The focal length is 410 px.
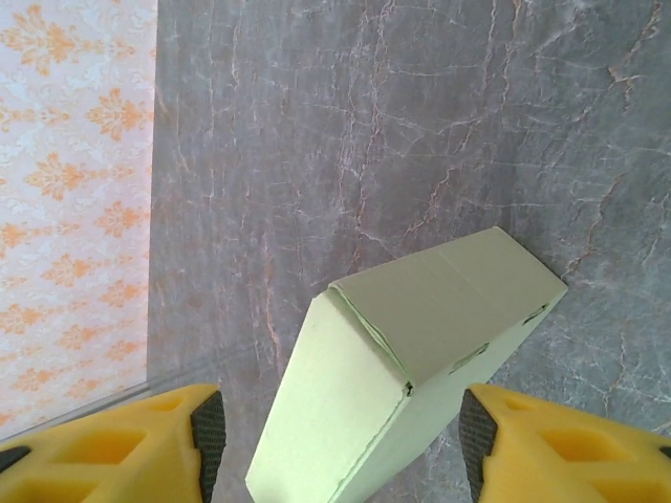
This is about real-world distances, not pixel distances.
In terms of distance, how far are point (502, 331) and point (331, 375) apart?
58 mm

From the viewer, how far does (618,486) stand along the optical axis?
5.8 centimetres

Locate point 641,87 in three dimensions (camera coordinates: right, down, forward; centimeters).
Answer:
(10.2, -5.4, 13.8)

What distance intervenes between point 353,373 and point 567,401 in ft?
0.377

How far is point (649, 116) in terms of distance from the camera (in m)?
0.138

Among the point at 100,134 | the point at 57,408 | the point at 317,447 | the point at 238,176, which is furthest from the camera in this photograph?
the point at 57,408

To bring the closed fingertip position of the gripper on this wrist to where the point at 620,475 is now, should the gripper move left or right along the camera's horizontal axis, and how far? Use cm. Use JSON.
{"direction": "right", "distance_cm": 3.9}

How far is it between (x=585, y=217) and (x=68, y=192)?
0.508 metres

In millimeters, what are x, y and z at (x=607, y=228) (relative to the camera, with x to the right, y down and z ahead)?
(101, -7, 154)

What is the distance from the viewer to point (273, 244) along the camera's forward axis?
33.0 centimetres

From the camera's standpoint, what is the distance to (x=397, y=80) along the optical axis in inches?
8.22

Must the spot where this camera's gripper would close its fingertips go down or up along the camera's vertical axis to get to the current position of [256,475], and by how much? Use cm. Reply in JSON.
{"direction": "down", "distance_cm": 7.6}

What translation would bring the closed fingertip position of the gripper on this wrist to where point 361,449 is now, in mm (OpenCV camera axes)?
(7, 29, 38)

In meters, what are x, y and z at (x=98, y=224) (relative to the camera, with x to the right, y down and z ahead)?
(-0.304, -0.029, 0.511)

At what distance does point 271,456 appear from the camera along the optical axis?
18.0 centimetres

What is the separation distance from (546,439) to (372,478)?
13.2cm

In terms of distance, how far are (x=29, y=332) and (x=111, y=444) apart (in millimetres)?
624

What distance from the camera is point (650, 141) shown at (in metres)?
0.139

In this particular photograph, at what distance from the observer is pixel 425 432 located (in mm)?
188

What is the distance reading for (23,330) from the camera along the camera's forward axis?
549 millimetres

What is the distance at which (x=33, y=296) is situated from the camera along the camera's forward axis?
522 mm

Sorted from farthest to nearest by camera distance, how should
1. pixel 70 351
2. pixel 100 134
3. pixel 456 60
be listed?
pixel 70 351 → pixel 100 134 → pixel 456 60

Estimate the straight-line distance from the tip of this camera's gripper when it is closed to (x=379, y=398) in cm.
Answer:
2.9

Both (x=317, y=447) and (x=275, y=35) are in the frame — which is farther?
(x=275, y=35)

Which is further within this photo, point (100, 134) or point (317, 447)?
point (100, 134)

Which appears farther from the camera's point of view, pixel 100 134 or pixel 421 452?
pixel 100 134

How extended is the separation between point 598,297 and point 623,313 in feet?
0.033
